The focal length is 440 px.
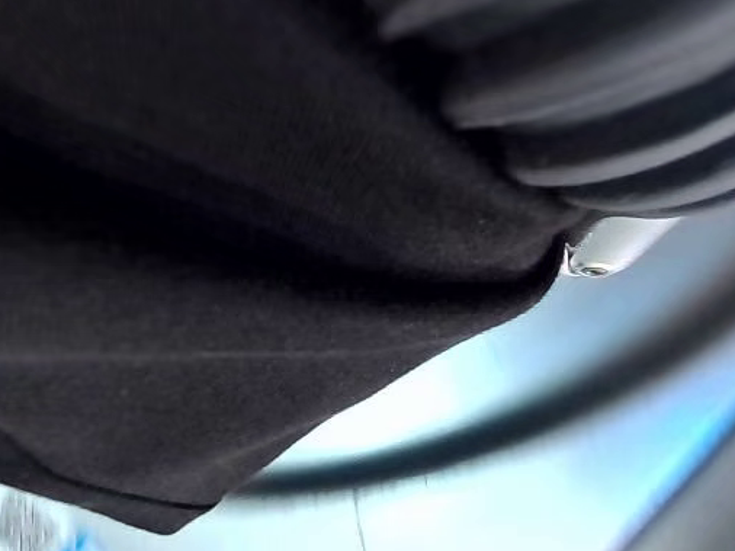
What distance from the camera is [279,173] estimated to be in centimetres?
6.1

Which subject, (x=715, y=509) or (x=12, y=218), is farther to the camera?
(x=715, y=509)

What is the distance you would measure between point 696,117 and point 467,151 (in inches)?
1.09

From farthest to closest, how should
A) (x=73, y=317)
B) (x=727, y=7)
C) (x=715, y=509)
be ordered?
(x=715, y=509)
(x=73, y=317)
(x=727, y=7)

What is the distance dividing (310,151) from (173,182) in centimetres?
1.8

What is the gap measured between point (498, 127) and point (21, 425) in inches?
3.73

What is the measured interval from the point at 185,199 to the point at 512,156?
46mm

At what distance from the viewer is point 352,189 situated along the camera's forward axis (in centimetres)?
6.3

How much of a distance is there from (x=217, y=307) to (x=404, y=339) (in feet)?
0.103

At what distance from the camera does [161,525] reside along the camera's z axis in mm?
117

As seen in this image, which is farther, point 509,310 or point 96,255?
point 509,310

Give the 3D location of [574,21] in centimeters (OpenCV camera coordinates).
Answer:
(2.2, -2.7, 4.5)

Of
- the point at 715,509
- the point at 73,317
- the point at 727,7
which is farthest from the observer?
the point at 715,509

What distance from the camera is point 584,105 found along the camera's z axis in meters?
0.053

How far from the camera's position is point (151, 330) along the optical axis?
0.064m

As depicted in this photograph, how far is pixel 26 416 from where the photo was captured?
79 mm

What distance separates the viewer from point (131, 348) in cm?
6.5

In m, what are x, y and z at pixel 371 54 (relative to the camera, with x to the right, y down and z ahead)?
(0.000, -0.027, 0.054)

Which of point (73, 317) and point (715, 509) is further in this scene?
point (715, 509)

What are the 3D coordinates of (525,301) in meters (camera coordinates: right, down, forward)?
(0.029, 0.005, 0.078)

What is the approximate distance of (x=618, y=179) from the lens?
5.9 centimetres

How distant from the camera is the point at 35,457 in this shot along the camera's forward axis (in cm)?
9.1

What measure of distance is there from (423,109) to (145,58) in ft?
0.111
